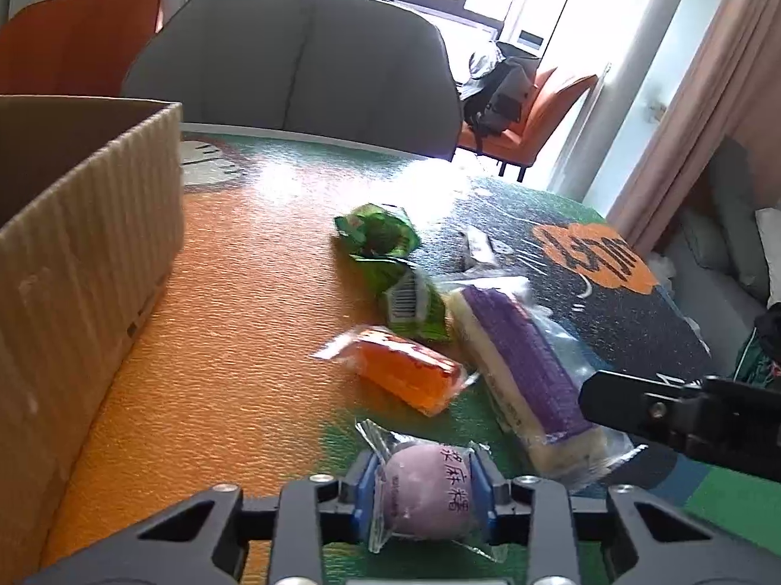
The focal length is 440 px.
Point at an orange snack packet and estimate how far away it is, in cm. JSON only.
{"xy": [408, 371], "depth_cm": 19.2}
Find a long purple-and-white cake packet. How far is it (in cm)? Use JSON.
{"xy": [520, 362], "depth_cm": 19.6}
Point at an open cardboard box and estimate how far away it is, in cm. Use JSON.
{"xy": [57, 291], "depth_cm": 9.7}
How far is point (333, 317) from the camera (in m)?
0.226
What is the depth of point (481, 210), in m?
0.376
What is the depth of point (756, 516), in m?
0.219
